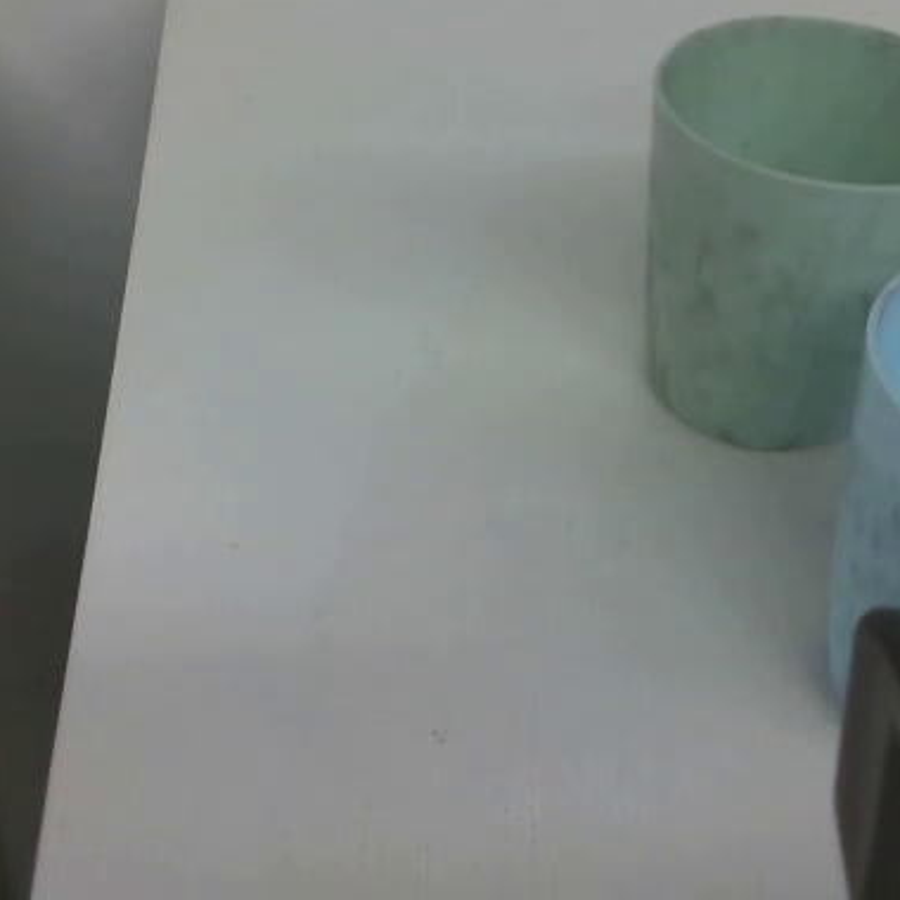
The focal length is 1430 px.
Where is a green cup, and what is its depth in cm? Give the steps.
Position in the image: (823, 148)
Edges: (811, 445), (834, 21)
Span in pixels = sqrt((834 - 811)^2 + (445 - 21)^2) = 425 px
Actual span ≈ 10.8 cm
Distance = focal length * actual span / span in pixels = 1430 * 10.8 / 425 = 36.3 cm
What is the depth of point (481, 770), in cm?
29.3
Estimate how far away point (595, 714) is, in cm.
30.4
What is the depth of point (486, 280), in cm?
43.2
